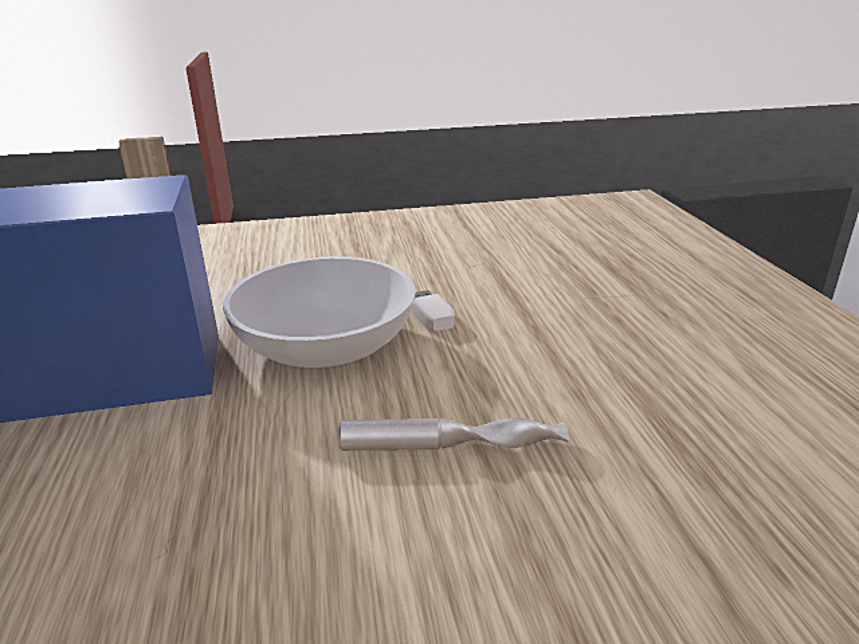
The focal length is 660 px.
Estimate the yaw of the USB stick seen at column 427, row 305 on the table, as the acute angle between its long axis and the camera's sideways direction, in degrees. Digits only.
68
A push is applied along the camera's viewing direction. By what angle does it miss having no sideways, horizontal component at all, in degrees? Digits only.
62
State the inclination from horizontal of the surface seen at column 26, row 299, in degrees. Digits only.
90
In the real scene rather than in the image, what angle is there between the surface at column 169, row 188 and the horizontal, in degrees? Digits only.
0
